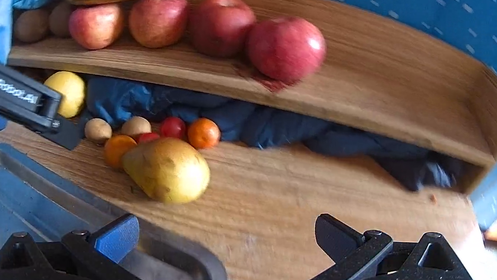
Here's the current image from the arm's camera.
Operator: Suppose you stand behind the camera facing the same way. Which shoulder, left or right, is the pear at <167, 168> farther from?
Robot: Right
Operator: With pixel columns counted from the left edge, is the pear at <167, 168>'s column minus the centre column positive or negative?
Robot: Negative
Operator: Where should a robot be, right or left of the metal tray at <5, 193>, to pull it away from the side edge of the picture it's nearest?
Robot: Right
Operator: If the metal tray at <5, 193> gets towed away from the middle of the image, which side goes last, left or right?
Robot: Right
